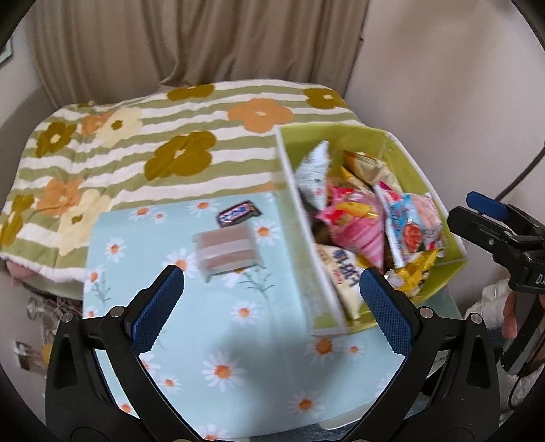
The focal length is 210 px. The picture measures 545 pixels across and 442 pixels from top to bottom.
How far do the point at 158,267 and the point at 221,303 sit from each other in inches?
4.89

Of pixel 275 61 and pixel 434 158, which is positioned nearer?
pixel 434 158

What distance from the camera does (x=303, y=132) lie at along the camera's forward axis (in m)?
0.345

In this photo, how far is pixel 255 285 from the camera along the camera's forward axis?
310mm

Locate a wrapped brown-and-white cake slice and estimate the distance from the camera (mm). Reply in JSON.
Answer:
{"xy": [228, 248], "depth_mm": 305}

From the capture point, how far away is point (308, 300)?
0.255 meters

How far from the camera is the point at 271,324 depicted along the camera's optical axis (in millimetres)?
278

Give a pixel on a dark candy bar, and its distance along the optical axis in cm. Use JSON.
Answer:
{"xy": [238, 213], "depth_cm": 36.2}

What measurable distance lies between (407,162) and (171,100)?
43.19 inches

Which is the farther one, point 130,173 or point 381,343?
point 130,173

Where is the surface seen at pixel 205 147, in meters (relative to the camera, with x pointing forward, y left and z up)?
(0.741, 0.251, 0.228)

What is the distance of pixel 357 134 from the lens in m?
0.378

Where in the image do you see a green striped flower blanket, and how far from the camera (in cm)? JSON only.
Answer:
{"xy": [136, 143], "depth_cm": 73.7}

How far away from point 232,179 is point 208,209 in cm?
28.7

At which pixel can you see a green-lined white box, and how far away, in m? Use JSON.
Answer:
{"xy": [407, 160], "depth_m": 0.336}

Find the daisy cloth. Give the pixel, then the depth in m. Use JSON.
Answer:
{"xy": [238, 340], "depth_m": 0.259}

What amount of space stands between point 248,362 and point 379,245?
0.241 m

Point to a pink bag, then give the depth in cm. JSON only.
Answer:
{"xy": [354, 228], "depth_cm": 23.5}

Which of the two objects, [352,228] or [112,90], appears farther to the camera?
[112,90]

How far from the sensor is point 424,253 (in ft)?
0.735

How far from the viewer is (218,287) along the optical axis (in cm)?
30.2

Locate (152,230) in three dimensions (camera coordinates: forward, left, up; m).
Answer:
(0.343, 0.222, -0.041)

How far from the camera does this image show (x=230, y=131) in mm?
809
